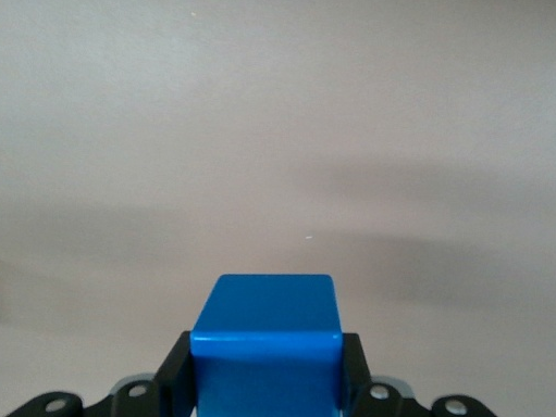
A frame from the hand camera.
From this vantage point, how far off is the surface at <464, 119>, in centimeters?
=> 34.9
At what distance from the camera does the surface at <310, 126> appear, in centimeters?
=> 36.0
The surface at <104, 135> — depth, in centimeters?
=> 37.6
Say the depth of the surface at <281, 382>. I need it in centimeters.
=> 13.5
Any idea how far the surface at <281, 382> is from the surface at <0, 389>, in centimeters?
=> 43.9
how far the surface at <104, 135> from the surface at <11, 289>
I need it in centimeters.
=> 18.2
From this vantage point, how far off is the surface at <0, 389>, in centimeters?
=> 44.5
